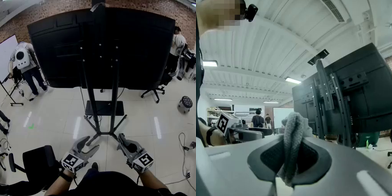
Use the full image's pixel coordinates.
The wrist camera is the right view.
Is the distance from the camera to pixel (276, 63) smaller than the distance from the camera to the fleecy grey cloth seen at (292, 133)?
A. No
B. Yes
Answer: A. No
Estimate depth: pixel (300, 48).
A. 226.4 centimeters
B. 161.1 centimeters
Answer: B. 161.1 centimeters
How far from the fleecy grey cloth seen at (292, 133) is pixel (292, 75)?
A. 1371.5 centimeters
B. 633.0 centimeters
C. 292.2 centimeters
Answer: C. 292.2 centimeters
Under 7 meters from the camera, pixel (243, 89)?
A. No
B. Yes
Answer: B. Yes
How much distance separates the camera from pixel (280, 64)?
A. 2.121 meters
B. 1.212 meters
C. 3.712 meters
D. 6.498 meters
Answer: A. 2.121 meters
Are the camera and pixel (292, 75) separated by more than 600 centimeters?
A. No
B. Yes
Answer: A. No
